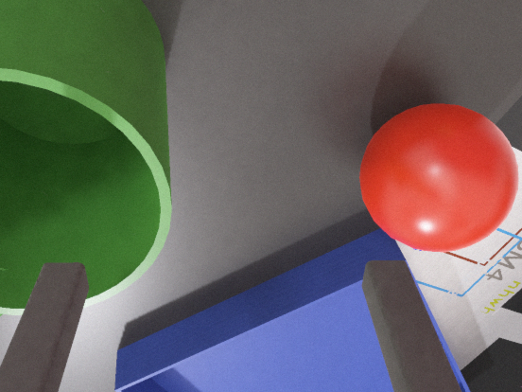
The ball lies to the gripper's right.
Compared with the fingertips, the mug sits off to the side by 8.0 centimetres to the left.
Straight-line range from the fingertips to the tray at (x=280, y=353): 24.5 centimetres.
Centering the tool tip on the point at (x=117, y=130) calls for a sideways translation of 4.9 centimetres to the left.
In the gripper's forward direction, the gap from the tips to the ball measures 7.5 centimetres.
